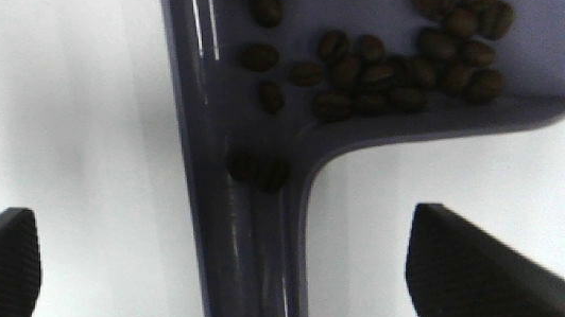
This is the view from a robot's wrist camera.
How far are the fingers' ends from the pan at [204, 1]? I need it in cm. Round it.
~6cm.
